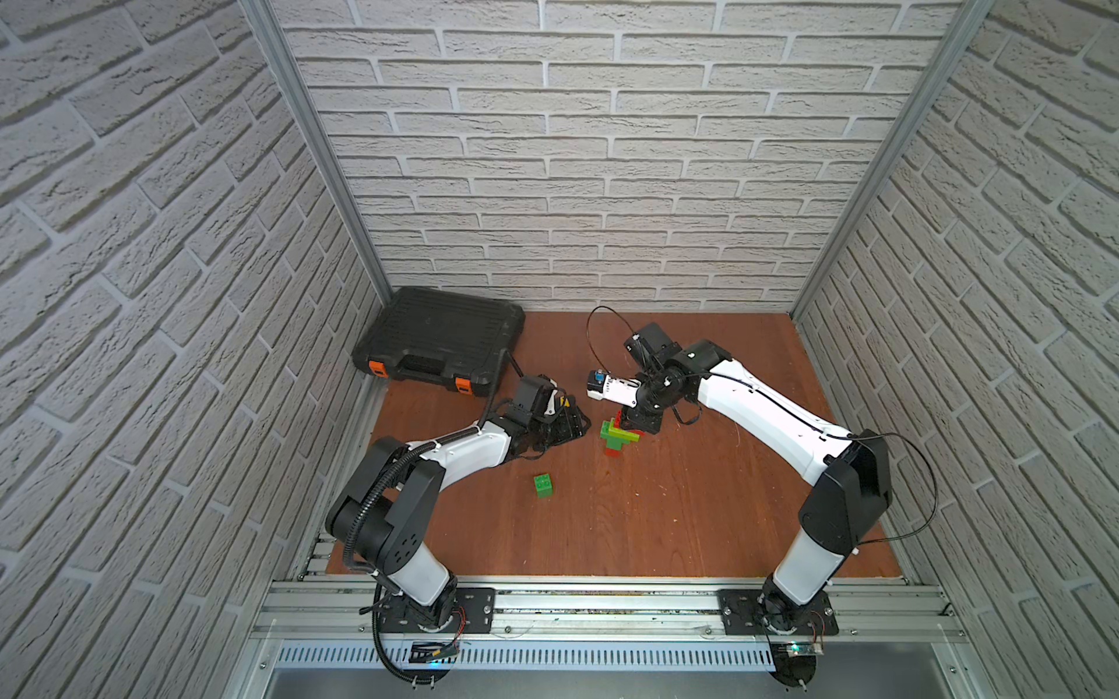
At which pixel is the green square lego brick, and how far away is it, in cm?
(543, 483), 87.4 cm
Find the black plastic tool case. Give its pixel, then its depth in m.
(460, 342), 1.075 m
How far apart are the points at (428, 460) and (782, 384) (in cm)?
92.1
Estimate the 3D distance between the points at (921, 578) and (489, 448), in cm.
89.2
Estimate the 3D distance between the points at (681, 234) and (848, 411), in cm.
60.4
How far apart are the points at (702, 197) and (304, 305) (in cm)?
90.4
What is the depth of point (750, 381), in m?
0.55
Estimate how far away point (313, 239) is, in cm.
88.7
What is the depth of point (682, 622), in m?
0.75
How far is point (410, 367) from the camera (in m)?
1.04
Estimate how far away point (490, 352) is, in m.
1.04
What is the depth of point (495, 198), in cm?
100.3
